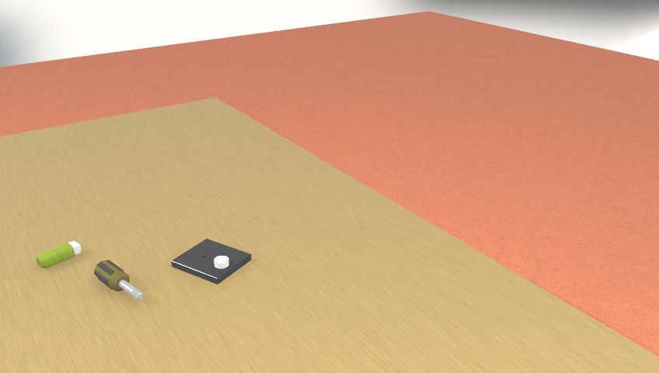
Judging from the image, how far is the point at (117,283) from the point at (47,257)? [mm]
108 mm
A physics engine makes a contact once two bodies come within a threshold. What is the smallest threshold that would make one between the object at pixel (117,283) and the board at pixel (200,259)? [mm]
53 mm
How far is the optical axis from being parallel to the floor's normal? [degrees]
65°
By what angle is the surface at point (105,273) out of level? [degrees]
51°
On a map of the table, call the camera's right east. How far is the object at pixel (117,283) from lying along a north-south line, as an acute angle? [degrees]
47°
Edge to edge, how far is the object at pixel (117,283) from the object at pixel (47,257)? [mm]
59 mm
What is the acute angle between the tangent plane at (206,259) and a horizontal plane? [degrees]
1°
